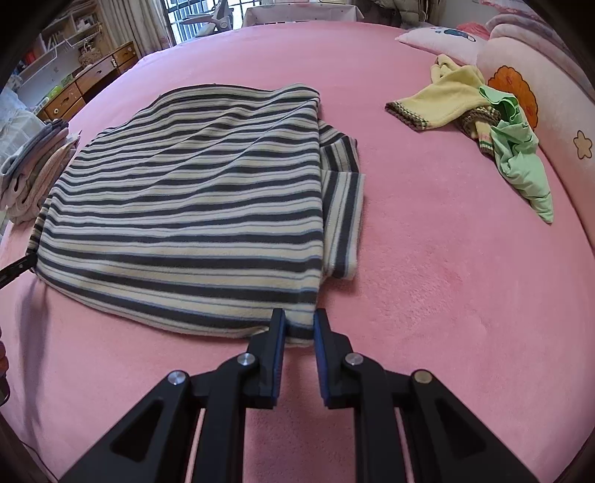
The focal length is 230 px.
### need distance pixel (205, 349) to the pink bed at (427, 260)
(in cm) Roughly is fine.
~17 cm

### Which is the closer of the two, pixel (151, 119) or pixel (205, 349)?
Pixel (205, 349)

### what's the real distance pixel (400, 129) to pixel (338, 203)
(in cm) Roughly is fine.
~17 cm

### distance camera the pink bed at (427, 260)
(in cm) Roughly is fine.
~16 cm

### Does pixel (203, 285) or pixel (400, 129) sit farther from the camera?
Pixel (400, 129)

### For this image, determine the depth of pixel (171, 81). (in cm) Roughly is fine.
~34 cm

### Find the depth of pixel (244, 161). (in cm) Roughly is fine.
~17 cm

### Quick one: depth of pixel (338, 203) in cm? Roughly is fine.
~16 cm

